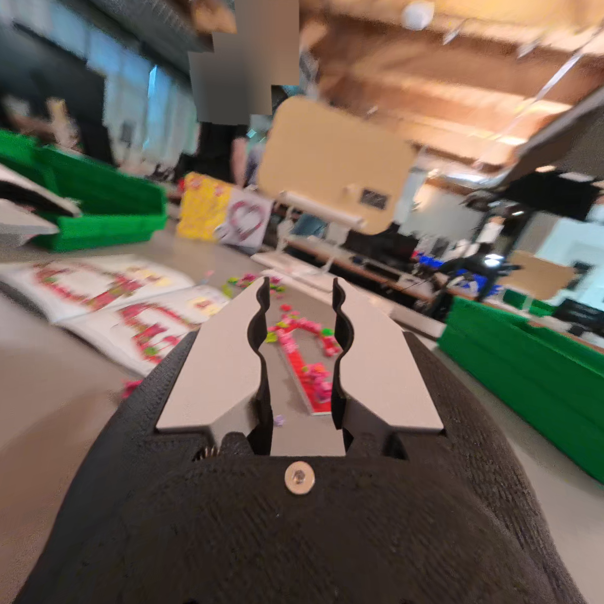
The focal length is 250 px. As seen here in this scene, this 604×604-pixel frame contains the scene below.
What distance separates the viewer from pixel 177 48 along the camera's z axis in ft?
15.939

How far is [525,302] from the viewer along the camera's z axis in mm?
1571

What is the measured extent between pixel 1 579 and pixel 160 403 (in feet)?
0.373

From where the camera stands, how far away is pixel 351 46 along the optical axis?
3.932 metres

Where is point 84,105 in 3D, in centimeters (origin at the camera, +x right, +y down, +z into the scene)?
(-384.8, -347.0, 448.3)

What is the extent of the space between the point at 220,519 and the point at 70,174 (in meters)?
0.685

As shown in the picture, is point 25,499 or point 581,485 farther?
point 581,485

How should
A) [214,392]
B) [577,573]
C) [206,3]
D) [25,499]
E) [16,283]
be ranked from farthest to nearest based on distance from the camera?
[206,3], [16,283], [577,573], [25,499], [214,392]

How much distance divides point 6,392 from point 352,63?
18.032 feet

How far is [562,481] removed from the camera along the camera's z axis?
0.841 feet

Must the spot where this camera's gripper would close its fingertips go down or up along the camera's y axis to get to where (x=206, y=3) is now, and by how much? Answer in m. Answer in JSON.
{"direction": "up", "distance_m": 5.108}

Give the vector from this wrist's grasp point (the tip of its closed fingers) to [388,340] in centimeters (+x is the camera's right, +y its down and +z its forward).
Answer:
(3.1, 2.7, -6.4)

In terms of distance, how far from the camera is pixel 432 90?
4.554 metres

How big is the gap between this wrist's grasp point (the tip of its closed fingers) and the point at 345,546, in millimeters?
124

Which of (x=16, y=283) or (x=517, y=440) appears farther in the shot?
(x=517, y=440)

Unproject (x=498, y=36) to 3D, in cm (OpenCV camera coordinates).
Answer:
(231.8, -312.5, 298.5)

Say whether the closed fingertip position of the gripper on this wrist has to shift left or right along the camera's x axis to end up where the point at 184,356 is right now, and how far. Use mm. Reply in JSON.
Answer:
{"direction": "left", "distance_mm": 39}

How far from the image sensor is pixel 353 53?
3.946 m

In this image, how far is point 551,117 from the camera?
4.082 m

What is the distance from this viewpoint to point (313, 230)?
99.85 inches

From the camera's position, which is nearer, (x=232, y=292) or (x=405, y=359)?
(x=405, y=359)

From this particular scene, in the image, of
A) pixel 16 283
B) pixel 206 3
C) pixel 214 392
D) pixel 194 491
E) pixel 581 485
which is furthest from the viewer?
pixel 206 3

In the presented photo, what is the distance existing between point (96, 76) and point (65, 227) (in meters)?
6.646

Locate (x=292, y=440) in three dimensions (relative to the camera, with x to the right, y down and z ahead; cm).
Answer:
(-0.8, 10.7, 19.6)

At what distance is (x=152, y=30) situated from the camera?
4.466 metres

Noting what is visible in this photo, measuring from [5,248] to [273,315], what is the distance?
334mm
